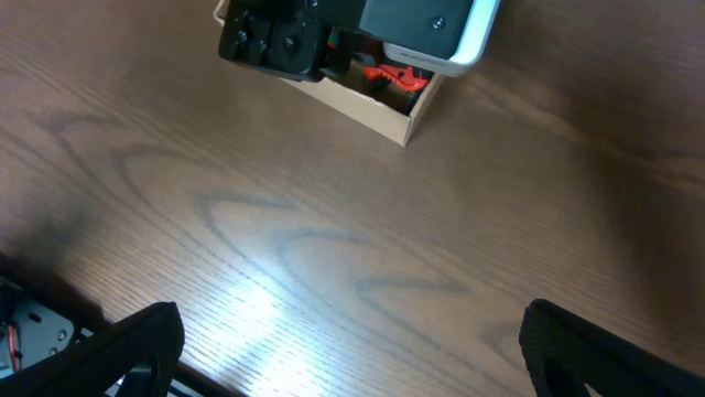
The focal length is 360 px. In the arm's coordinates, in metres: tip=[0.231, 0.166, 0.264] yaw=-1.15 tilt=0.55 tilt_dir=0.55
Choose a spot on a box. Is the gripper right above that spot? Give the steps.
Box: at (376, 108)
Going straight down, the gripper lands at: (371, 261)
Error right in the picture ≈ 0.006 m
Error up in the picture ≈ 0.129 m
Picture right, in the arm's axes = (cos(yaw), sin(yaw)) = (cos(-1.15), sin(-1.15)) = (0.408, -0.913)
Picture up, in the arm's axes = (-sin(yaw), cos(yaw)) = (0.913, 0.408)
Move = error right × picture right + error up × picture up = 0.006 × (0.408, -0.913) + 0.129 × (0.913, 0.408) = (0.120, 0.047) m
Goal = tip + move = (0.231, 0.166) + (0.120, 0.047) = (0.351, 0.213) m
Distance to move = √(0.120² + 0.047²) = 0.129 m
Lined up (within 0.02 m)? 0.129 ≥ 0.02, so no
